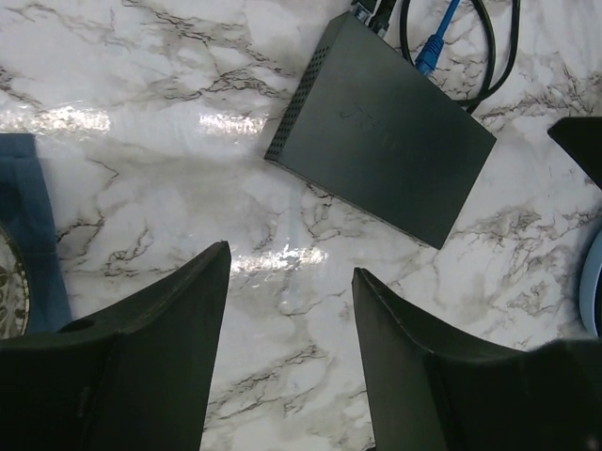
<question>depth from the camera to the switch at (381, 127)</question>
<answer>0.243 m.</answer>
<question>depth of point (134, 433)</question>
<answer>0.071 m.</answer>
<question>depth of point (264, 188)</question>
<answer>0.244 m.</answer>
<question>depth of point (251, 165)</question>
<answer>0.238 m.</answer>
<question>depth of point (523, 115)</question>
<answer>0.347 m.</answer>
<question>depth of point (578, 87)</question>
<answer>0.379 m.</answer>
